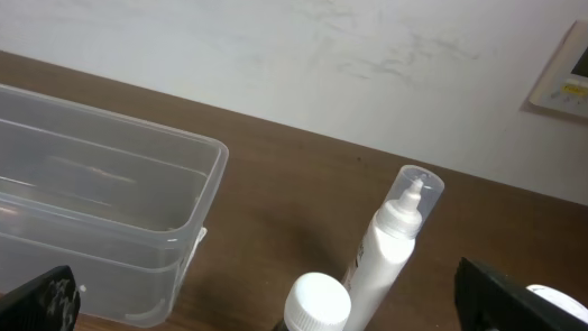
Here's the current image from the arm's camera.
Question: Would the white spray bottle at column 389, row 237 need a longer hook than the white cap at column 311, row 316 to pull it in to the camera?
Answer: yes

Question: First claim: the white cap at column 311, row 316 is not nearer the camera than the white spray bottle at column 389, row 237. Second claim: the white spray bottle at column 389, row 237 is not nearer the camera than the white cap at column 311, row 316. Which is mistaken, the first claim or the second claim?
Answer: the first claim

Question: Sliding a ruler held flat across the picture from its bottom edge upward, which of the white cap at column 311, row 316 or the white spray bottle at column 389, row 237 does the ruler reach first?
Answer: the white cap

